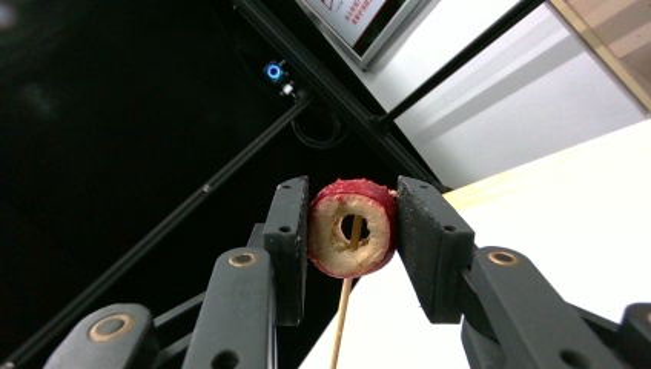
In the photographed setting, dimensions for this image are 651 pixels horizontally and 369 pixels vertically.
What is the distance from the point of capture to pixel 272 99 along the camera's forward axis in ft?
5.017

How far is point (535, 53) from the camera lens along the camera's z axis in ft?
4.305

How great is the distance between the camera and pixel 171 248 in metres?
1.206

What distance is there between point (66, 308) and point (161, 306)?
0.881 ft

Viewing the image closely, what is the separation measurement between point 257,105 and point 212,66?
9.58 inches

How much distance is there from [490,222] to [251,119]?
1234 millimetres

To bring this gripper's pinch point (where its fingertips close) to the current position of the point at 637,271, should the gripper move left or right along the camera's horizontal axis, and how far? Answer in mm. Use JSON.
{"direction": "right", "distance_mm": 200}

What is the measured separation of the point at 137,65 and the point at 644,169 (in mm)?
1500

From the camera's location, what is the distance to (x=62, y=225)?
1.110m

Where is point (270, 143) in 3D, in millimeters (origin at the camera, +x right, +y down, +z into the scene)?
(-241, -181, 1500)

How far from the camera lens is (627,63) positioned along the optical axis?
1.193 meters

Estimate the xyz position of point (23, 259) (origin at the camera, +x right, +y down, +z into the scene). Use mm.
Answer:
(-957, 238, 1054)

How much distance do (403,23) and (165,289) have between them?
4.916ft

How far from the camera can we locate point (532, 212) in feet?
1.163

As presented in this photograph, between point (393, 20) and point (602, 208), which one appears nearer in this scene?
point (602, 208)

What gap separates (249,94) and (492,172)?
1.270 meters

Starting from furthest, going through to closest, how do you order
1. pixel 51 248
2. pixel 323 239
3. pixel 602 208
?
1. pixel 51 248
2. pixel 602 208
3. pixel 323 239

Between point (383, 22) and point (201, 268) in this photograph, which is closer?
point (201, 268)

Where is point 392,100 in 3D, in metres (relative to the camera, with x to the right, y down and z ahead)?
(0.365, -0.450, 1.804)

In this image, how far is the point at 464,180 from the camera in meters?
1.849

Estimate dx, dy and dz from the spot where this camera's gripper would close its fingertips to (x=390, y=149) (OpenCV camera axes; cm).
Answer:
(31.3, -17.3, 152.1)

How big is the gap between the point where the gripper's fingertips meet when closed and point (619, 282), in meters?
0.230

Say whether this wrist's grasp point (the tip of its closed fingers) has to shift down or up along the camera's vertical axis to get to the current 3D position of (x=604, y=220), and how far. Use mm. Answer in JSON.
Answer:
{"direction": "down", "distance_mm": 24}

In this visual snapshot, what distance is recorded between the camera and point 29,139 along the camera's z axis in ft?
3.660

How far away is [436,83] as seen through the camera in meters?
1.248

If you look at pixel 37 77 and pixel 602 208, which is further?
pixel 37 77

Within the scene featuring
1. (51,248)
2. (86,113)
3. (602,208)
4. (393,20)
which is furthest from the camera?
(393,20)
